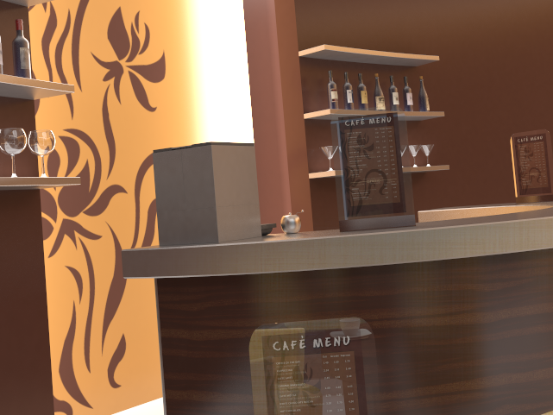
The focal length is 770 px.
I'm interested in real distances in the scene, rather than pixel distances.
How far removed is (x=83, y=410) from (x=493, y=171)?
12.7 ft

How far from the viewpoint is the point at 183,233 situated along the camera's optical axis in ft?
8.74

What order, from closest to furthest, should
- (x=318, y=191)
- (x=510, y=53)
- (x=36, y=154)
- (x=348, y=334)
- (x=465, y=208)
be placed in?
(x=348, y=334) → (x=36, y=154) → (x=465, y=208) → (x=318, y=191) → (x=510, y=53)

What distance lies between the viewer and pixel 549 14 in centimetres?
690

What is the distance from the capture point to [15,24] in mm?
3396

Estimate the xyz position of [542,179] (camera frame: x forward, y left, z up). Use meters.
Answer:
(4.33, -1.52, 0.16)

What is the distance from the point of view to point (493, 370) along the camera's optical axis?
2412 millimetres

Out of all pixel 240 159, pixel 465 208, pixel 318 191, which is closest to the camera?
pixel 240 159

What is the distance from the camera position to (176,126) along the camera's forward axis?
5.44 meters

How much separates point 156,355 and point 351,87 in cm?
230

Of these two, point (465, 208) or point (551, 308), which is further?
point (465, 208)

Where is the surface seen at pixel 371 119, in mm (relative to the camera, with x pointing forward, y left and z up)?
(2590, -324, 300)

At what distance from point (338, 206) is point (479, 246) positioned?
50cm

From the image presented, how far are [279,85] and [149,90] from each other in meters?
1.50

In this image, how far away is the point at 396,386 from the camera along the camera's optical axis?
2.39 m

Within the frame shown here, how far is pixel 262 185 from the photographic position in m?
6.60

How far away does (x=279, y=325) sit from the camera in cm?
129

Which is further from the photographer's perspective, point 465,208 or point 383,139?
point 465,208

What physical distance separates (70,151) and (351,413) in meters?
3.77

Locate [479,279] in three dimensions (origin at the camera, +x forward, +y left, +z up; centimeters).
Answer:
(241, -64, -23)

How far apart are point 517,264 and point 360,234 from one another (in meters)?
0.53

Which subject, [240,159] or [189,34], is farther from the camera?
[189,34]

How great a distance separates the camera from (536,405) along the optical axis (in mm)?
2443
